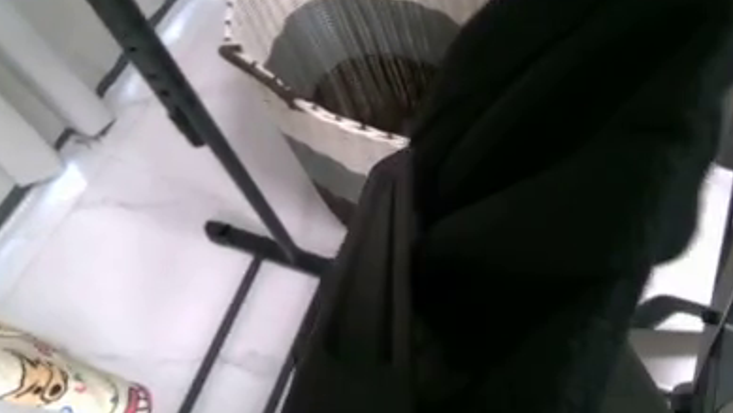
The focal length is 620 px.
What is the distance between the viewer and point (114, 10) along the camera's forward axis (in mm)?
581

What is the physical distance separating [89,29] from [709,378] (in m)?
1.359

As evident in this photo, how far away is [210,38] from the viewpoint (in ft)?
4.888

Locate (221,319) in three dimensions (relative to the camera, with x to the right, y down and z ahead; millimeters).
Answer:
(-268, 210, 1146)

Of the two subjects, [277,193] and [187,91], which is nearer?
[187,91]

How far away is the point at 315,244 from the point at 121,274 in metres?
0.390

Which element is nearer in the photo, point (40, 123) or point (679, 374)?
point (679, 374)

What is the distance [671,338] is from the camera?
0.784 m

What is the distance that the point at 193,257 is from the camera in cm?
121.6

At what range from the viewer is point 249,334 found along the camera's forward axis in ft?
3.690

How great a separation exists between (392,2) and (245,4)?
0.247 m

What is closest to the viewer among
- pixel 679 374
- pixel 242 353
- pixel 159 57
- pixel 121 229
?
pixel 159 57

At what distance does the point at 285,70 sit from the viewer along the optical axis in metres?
1.069

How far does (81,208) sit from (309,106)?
2.505 feet

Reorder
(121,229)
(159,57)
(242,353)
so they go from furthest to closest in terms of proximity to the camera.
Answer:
(121,229) → (242,353) → (159,57)

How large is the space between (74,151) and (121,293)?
376 mm

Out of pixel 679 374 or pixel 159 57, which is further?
pixel 679 374

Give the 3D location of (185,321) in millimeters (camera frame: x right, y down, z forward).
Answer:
(-336, 215, 1155)

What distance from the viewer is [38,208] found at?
132.0 cm

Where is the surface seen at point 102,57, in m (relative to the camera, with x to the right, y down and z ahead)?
(-0.600, -0.340, 1.402)

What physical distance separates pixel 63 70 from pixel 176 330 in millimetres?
571

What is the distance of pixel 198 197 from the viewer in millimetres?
1281

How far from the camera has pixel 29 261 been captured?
1265 millimetres
